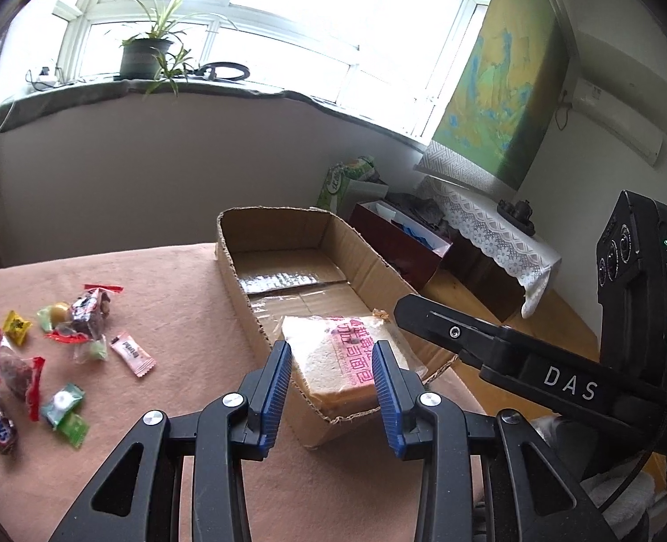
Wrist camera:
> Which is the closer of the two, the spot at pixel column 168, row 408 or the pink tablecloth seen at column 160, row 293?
spot at pixel column 168, row 408
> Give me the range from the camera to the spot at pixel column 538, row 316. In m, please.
1.168
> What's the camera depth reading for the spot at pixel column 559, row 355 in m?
0.062
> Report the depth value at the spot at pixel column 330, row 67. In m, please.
1.319
